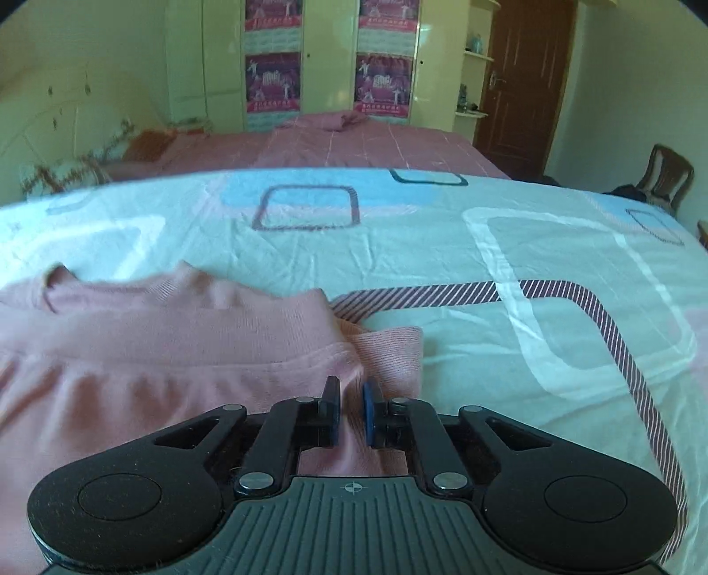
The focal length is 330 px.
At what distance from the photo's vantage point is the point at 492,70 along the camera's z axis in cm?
207.5

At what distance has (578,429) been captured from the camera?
157 millimetres

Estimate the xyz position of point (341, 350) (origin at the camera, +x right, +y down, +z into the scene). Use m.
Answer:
(-0.007, 0.024, 0.179)

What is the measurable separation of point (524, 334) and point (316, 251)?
17.7 cm

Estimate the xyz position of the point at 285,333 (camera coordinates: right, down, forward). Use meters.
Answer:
(-0.042, 0.017, 0.200)

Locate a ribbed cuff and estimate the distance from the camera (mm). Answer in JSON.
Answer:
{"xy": [390, 354], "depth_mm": 188}

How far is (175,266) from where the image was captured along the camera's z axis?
23.4 centimetres

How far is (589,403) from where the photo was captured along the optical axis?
170mm

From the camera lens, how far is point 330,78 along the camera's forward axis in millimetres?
1824

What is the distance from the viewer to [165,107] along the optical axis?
1.769 metres

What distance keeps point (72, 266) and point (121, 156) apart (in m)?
1.386

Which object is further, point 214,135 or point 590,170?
point 590,170

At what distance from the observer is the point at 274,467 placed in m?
0.061

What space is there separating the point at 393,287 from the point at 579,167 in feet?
10.067

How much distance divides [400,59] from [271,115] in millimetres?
968

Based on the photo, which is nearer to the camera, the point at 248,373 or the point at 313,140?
the point at 248,373

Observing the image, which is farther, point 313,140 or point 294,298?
point 313,140

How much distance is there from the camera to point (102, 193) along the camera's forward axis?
0.378 meters
